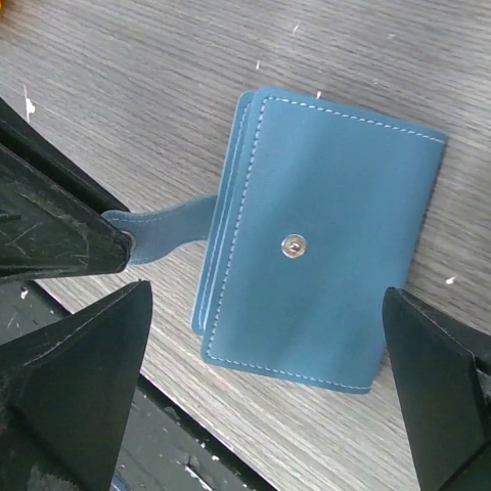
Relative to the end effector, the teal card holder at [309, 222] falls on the right.
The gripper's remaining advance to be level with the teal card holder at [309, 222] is 3 cm.
